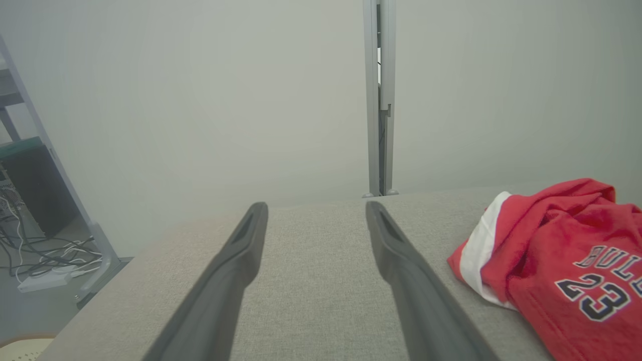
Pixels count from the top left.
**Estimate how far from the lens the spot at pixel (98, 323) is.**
27.5 centimeters

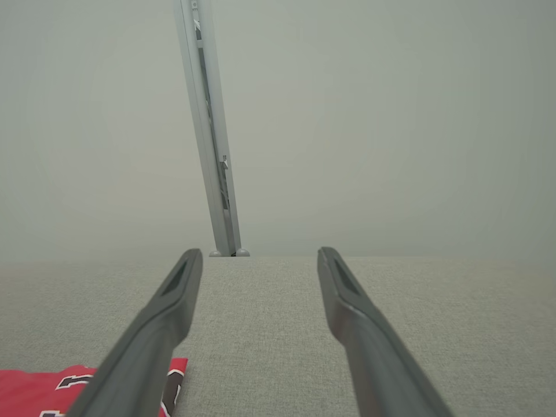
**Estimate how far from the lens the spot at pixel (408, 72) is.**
61.0 centimeters

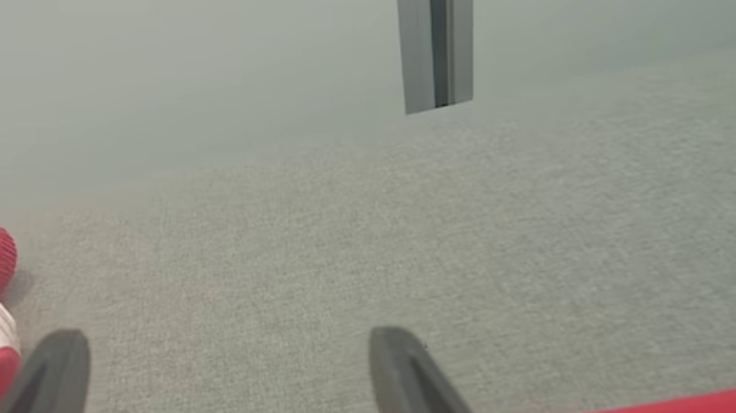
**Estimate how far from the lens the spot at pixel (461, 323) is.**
26.0 centimeters

